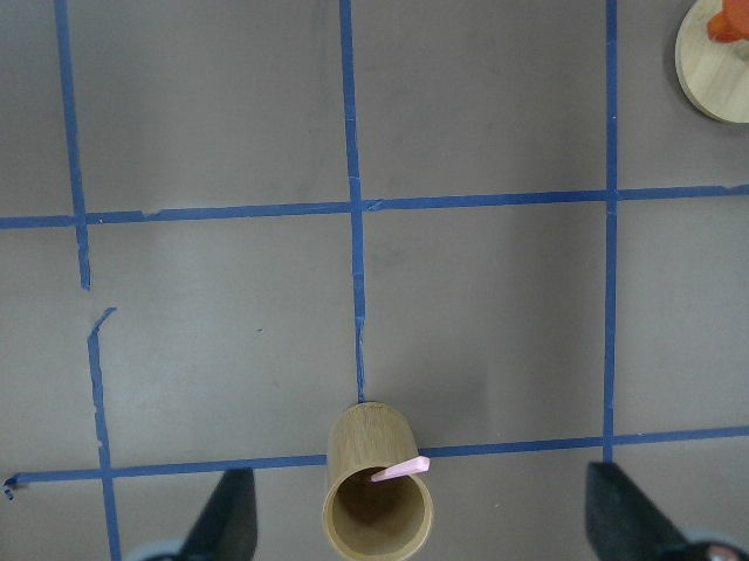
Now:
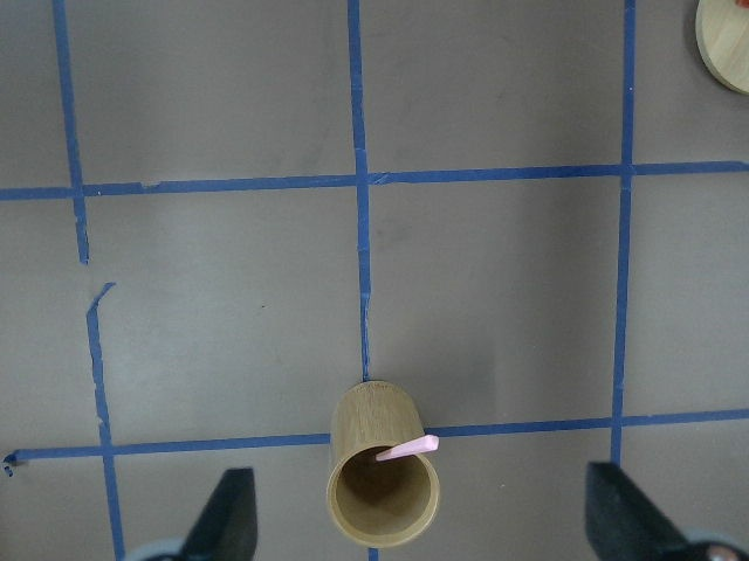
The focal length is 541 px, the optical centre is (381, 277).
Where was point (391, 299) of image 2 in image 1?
[385, 322]
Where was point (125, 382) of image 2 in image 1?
[125, 406]
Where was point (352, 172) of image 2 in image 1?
[347, 199]
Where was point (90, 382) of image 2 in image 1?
[90, 406]
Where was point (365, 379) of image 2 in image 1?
[361, 400]
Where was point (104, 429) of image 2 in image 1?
[104, 452]
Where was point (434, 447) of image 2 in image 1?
[425, 467]
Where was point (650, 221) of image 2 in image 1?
[635, 244]
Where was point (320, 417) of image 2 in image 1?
[316, 439]
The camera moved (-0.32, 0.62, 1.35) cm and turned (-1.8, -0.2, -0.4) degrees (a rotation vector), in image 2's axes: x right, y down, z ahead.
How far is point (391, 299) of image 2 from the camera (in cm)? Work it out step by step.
Match in image 1: (385, 322)
Lens distortion: small
Without the rotation = (385, 322) rotated by (1.8, 0.2, 0.4) degrees = (387, 305)
Disparity in y = 305 - 299 = 6 px, too small to triangulate
Depth by eye: about 49.3 cm
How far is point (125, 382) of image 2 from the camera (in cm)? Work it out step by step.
Match in image 1: (125, 406)
Lens distortion: small
Without the rotation = (125, 406) rotated by (1.8, 0.2, 0.4) degrees = (128, 386)
Disparity in y = 386 - 382 = 4 px, too small to triangulate
Depth by eye: about 49.4 cm
